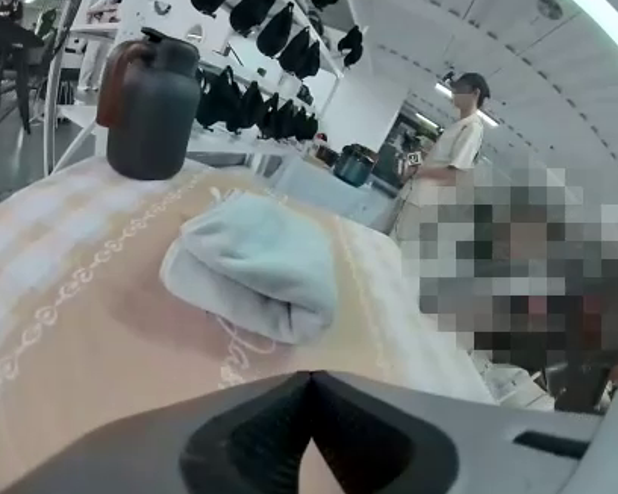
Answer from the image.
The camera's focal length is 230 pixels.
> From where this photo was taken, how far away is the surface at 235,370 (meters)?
0.16
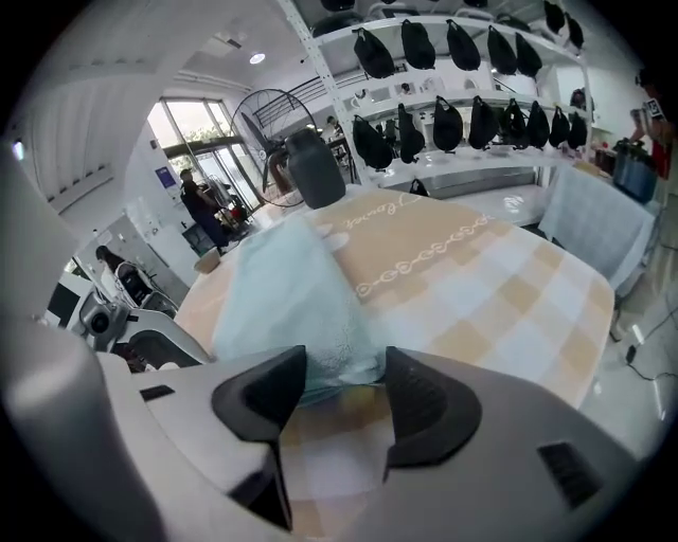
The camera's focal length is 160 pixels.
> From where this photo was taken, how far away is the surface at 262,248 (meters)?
0.28
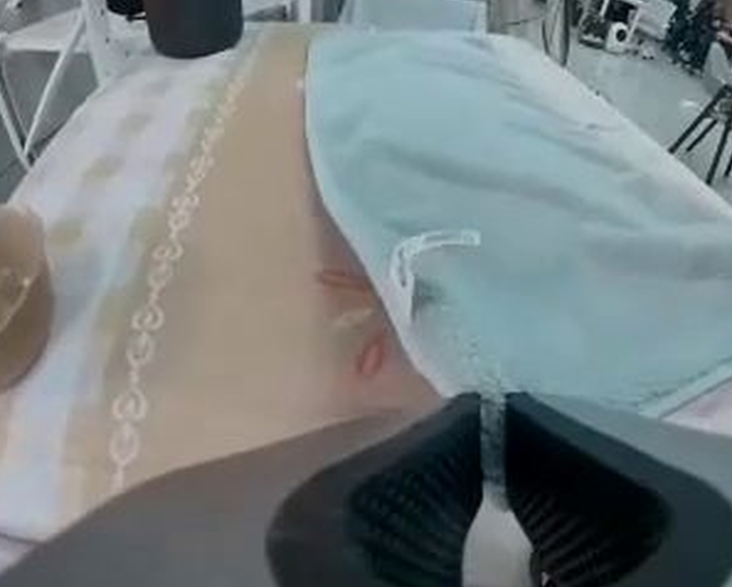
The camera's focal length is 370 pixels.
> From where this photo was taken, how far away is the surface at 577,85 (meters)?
0.46
